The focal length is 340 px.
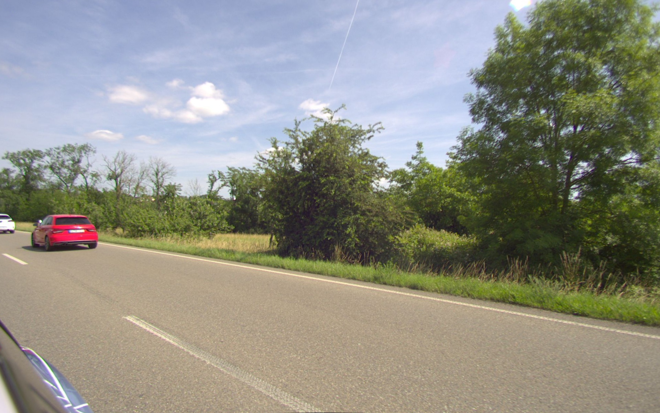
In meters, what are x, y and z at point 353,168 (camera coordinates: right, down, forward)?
(0.97, -1.21, 11.67)

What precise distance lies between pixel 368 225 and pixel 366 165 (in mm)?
2197

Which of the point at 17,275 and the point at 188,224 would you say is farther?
the point at 188,224

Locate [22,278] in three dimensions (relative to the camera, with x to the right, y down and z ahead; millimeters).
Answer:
(-7021, 1650, 7955)

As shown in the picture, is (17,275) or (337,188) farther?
(337,188)

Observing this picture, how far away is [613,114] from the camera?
9460 mm

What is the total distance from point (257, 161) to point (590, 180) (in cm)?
1207

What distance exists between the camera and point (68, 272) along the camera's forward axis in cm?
881

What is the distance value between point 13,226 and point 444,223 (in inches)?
1197

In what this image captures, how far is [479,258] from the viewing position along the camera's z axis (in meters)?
15.5

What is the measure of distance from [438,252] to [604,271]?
21.6ft

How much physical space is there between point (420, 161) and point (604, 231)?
43.6ft

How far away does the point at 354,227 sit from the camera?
11770mm

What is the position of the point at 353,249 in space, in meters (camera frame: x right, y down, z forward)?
(1.01, 1.50, 12.03)

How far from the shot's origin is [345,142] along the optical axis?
11363mm

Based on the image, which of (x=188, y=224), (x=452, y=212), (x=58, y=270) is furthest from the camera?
(x=188, y=224)

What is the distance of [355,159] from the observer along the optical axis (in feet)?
37.2

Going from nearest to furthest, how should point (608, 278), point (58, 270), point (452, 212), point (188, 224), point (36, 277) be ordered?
point (36, 277) < point (58, 270) < point (608, 278) < point (452, 212) < point (188, 224)

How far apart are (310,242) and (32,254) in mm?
10480

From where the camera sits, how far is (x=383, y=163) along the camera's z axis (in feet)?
41.4

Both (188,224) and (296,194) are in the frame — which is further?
(188,224)

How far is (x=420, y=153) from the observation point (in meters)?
26.4

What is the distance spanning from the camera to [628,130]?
10.5 metres
